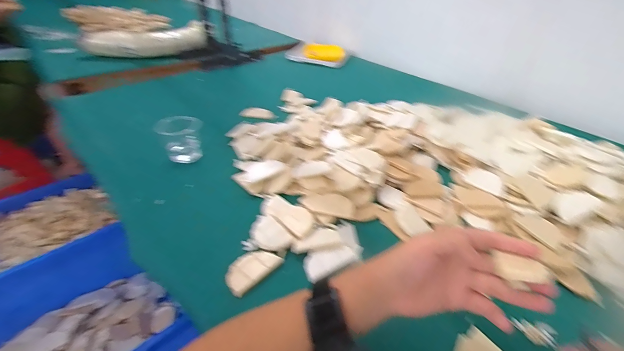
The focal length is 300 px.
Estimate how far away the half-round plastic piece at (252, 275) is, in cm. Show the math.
Opposite edges: (232, 294), (279, 256)
Actual size ≈ 8.0 cm
Apparent size = sqrt((279 - 232)^2 + (294 - 256)^2) = 60 px
Distance from the camera = focal length * actual size / apparent size = 300 * 8.0 / 60 = 40.0 cm
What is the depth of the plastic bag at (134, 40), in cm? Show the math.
Opposite edges: (81, 48), (207, 34)
Actual size ≈ 47.5 cm
Apparent size = sqrt((207 - 81)^2 + (48 - 34)^2) = 127 px
Distance from the camera = focal length * actual size / apparent size = 300 * 47.5 / 127 = 112.2 cm
